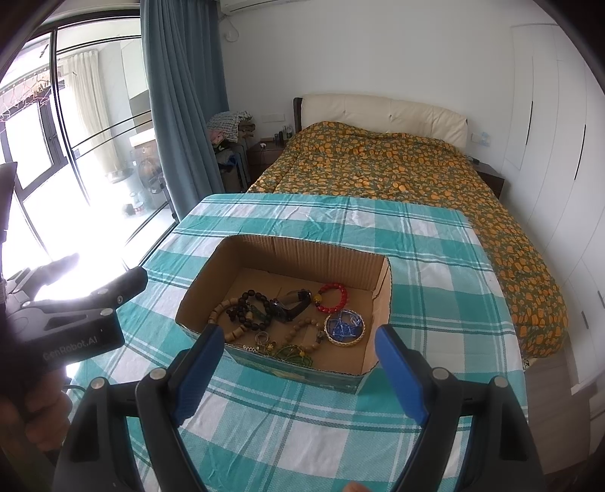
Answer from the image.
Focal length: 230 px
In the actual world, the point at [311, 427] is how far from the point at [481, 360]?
About 29.9cm

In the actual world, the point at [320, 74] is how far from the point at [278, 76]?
About 43.2cm

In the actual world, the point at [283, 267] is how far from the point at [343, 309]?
About 14.2cm

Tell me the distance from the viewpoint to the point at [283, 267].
About 44.4cm

